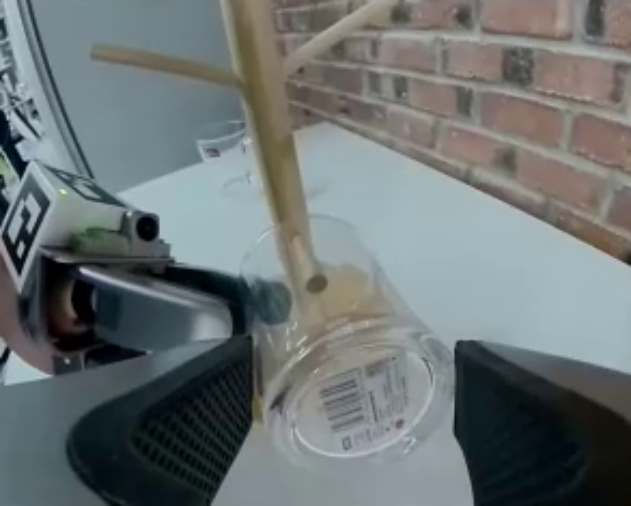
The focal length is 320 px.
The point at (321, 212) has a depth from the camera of 432 mm.
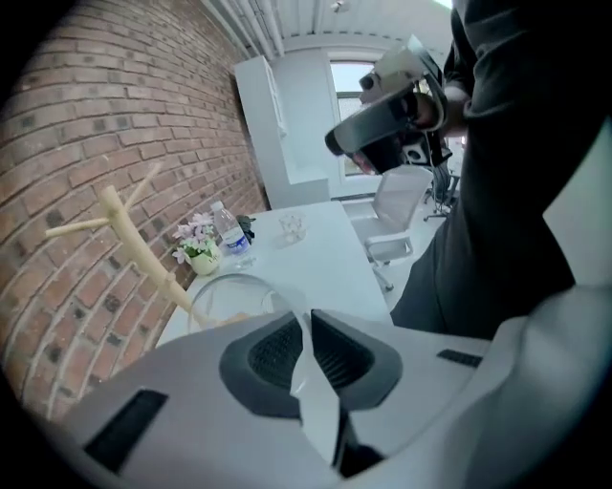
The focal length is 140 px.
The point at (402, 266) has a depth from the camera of 1268 mm.
